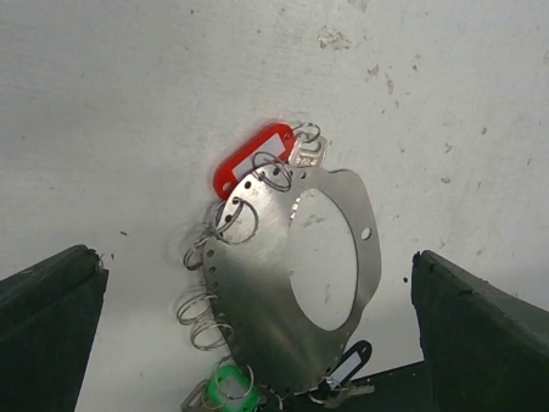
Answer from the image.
the black-tagged key near (347, 368) lateral displacement from the fingertips - 2.3 inches to the right
the red tag near (246, 154) ahead of fingertips along the tool axis - 3.8 inches
left/right shift for the red tag near (246, 154) - 0.3 inches to the left
